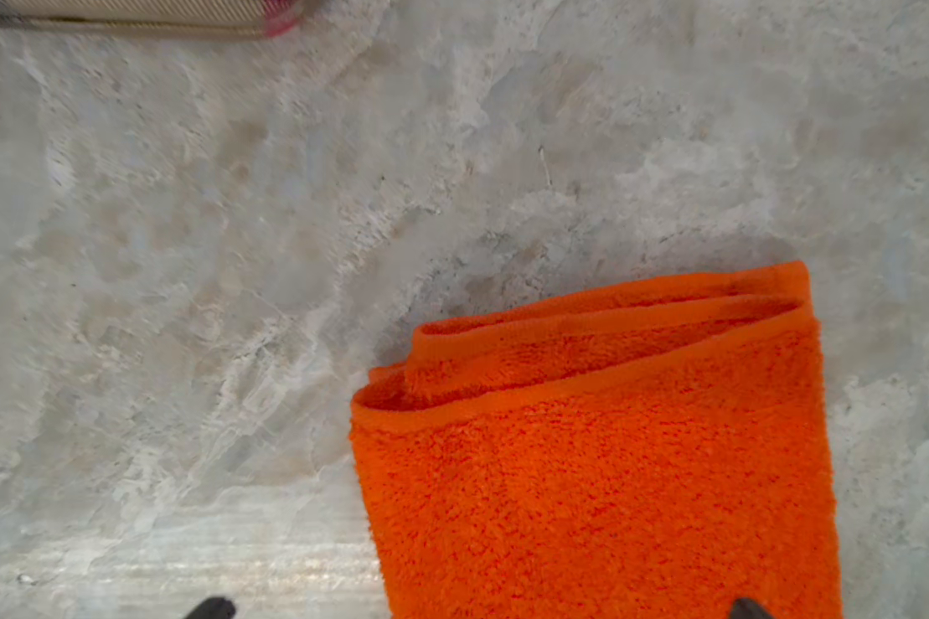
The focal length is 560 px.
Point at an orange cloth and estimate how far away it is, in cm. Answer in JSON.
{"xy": [596, 464], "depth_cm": 16.2}
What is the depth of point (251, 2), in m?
0.139
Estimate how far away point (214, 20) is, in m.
0.143
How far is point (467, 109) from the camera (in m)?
0.173
